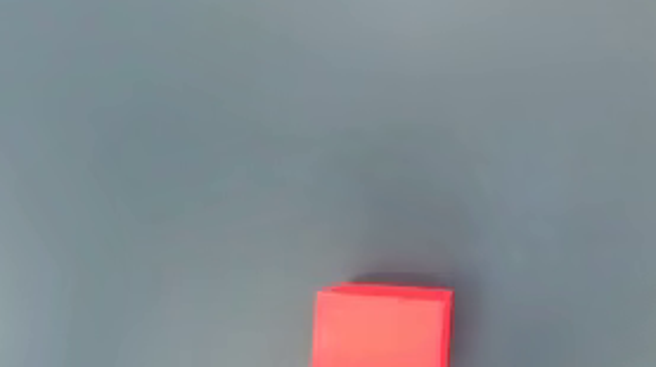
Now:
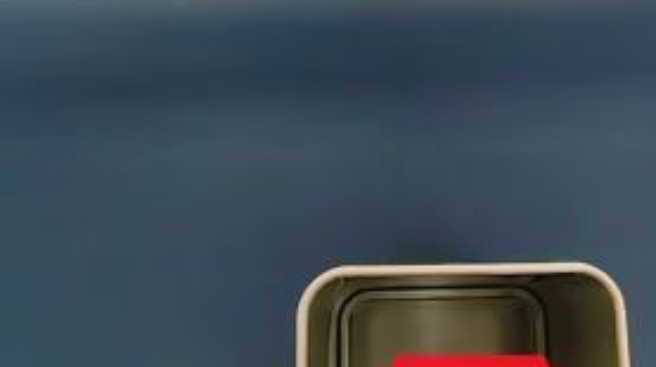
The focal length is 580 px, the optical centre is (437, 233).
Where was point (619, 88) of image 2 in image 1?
out of view
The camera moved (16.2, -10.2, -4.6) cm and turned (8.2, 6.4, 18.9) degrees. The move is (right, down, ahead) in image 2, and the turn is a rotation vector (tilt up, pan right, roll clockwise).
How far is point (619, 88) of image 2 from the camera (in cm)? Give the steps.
Same point in image 1: out of view, so can't triangulate
Estimated depth ≈ 21.7 cm
